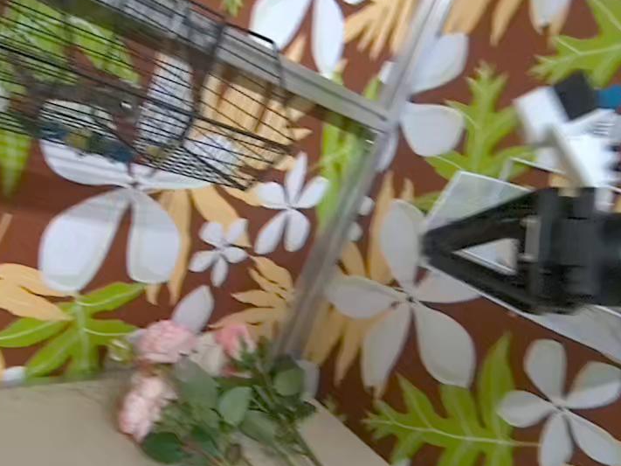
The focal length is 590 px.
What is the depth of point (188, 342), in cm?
65.0
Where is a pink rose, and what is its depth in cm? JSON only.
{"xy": [148, 397], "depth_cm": 60.9}
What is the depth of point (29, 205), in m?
0.584
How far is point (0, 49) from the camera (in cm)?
49.6
